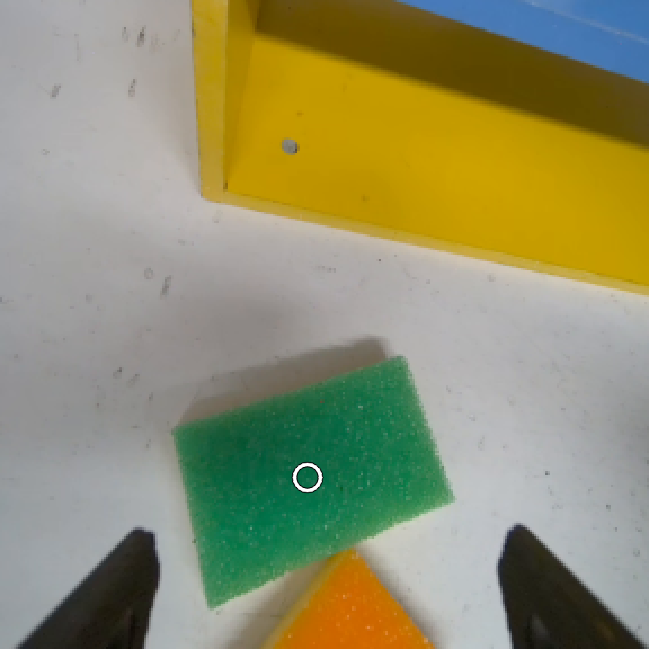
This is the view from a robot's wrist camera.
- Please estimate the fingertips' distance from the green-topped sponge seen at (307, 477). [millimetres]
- Around 96 mm, I'd say.
